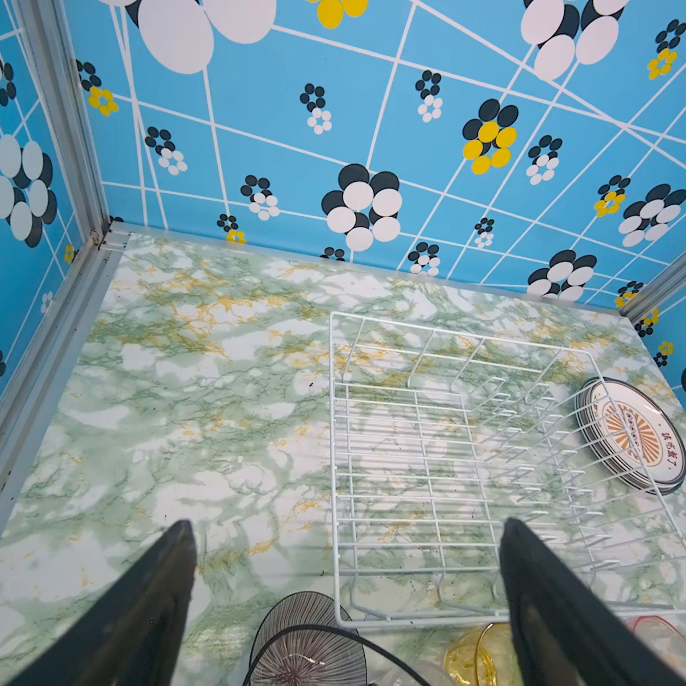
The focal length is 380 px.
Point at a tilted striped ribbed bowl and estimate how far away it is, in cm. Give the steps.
Position in the image: (308, 643)
Opposite edges: (254, 638), (361, 638)
Span in the image = 361 − 254 = 107 px
True span ≈ 10.5 cm
Distance from the camera = focal length × true span / span in the image = 380 × 10.5 / 107 = 37.3 cm
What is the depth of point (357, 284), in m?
0.750
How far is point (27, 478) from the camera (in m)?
0.432
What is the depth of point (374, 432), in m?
0.573
